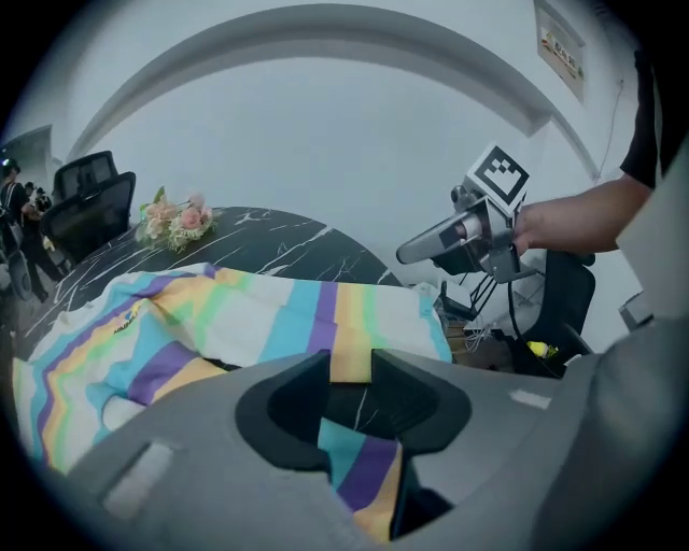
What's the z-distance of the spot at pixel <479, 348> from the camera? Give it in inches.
36.8in.
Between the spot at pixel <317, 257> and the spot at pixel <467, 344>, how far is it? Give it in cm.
125.7cm.
